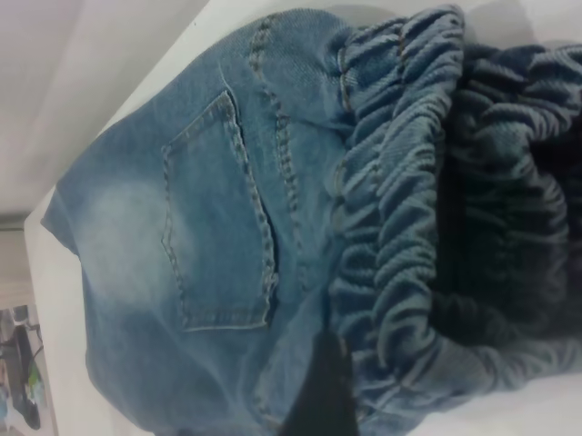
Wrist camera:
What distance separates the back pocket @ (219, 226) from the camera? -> about 300 mm
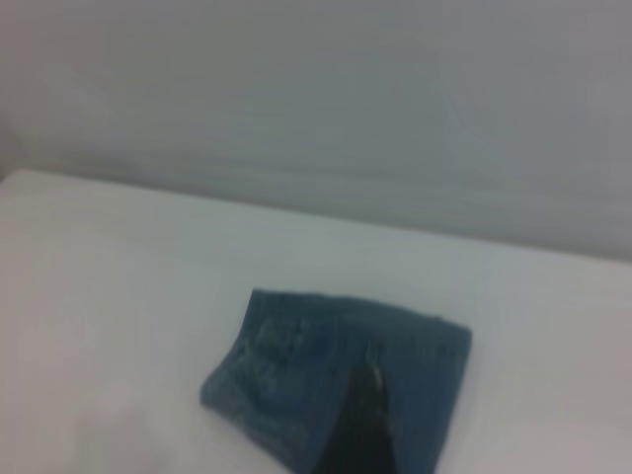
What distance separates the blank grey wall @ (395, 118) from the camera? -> about 846 mm
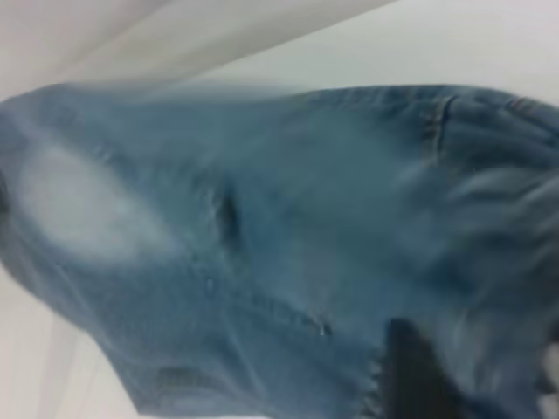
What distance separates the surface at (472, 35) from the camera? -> about 319 mm
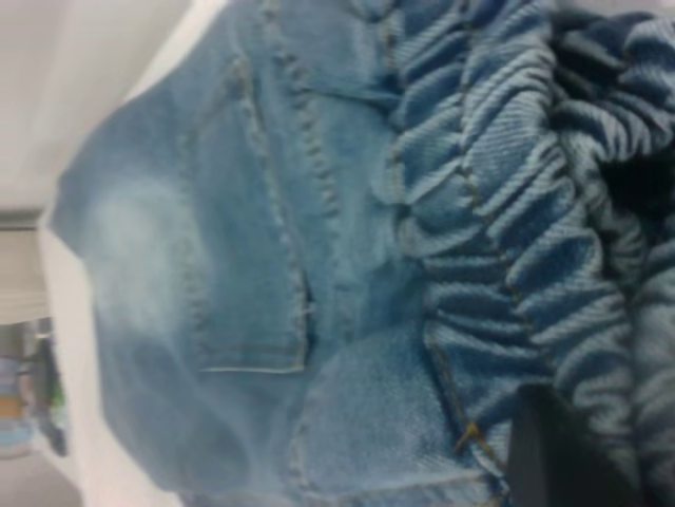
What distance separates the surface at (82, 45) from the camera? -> about 499 mm
